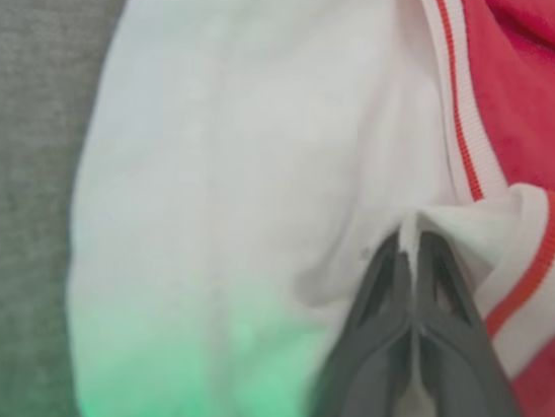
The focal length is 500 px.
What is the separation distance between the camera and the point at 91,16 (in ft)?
0.351

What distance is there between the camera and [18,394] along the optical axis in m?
0.082

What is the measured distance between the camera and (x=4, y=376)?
0.083 m

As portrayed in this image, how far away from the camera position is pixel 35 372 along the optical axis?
0.083 metres
